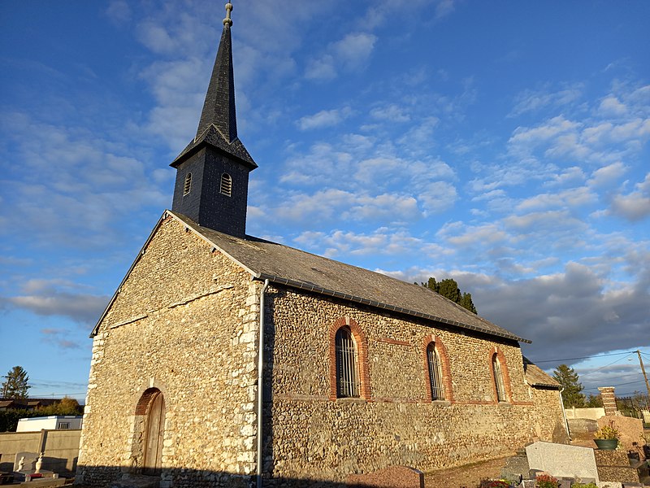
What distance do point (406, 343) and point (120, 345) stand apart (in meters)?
9.70

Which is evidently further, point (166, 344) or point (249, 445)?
point (166, 344)

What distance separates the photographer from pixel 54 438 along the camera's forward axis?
64.5 feet

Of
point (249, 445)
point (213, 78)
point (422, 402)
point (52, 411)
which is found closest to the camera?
point (249, 445)

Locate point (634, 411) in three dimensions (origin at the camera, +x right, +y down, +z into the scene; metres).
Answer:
(21.73, 11.79, 31.81)

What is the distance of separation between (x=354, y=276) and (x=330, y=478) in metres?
8.13

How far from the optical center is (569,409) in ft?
95.8

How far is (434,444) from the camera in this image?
14.2 m

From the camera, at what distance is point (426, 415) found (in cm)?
1441

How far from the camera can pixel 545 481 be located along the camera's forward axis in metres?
10.3

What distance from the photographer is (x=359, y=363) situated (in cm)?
1312

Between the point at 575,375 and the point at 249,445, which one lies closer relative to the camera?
the point at 249,445

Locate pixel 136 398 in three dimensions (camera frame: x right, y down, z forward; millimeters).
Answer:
(-5780, 4736, 13852)

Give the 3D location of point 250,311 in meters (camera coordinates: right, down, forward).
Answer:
(-1.83, 1.67, 11.17)

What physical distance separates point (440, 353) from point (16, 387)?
58.2 meters

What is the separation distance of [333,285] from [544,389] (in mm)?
13397

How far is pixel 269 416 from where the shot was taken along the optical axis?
10.3m

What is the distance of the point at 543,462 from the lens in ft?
38.1

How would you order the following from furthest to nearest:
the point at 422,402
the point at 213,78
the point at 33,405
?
1. the point at 33,405
2. the point at 213,78
3. the point at 422,402

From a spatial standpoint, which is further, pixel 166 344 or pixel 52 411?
pixel 52 411

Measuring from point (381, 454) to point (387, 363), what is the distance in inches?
102

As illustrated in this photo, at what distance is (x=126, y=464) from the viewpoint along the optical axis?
13.3 metres

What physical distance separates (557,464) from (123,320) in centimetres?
1383
